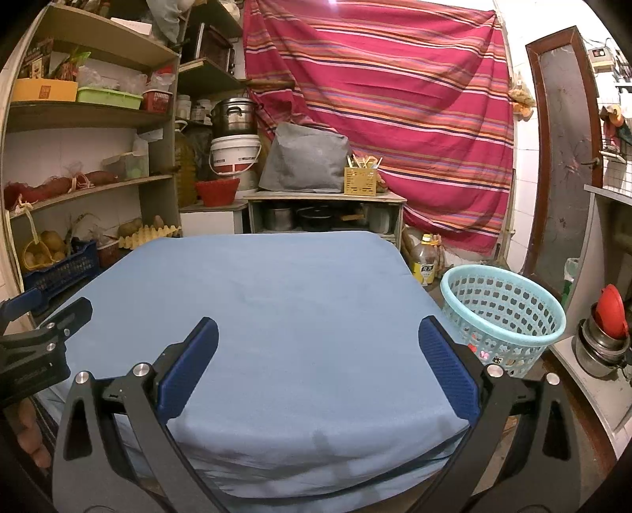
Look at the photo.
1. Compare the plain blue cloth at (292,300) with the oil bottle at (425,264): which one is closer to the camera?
plain blue cloth
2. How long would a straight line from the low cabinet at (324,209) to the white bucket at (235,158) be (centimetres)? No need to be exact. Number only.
57
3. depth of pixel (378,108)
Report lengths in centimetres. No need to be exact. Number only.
125
